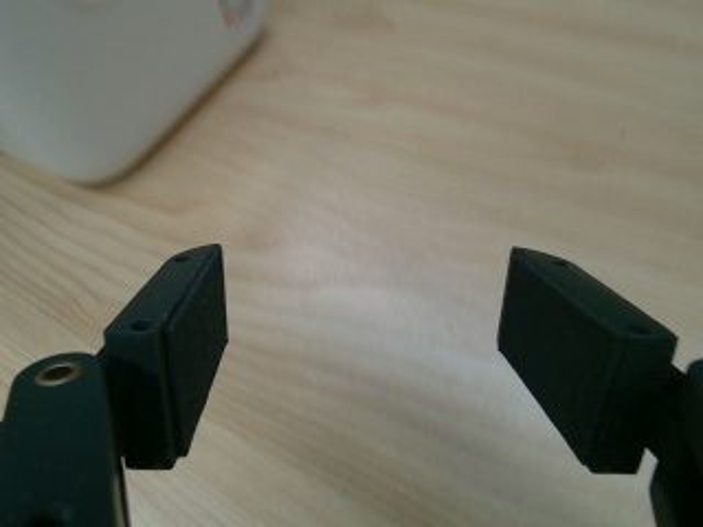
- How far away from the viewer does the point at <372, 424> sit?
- Somewhere near 17.3 centimeters.
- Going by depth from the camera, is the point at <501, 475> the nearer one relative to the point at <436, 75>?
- yep
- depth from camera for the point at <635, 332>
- That's 7.5 centimeters.
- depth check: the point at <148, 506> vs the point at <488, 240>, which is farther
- That's the point at <488, 240>.
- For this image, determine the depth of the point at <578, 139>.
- About 23.3 centimeters.
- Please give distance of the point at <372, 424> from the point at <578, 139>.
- ~16.6 centimeters
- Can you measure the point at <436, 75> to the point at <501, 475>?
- Around 20.2 centimeters.
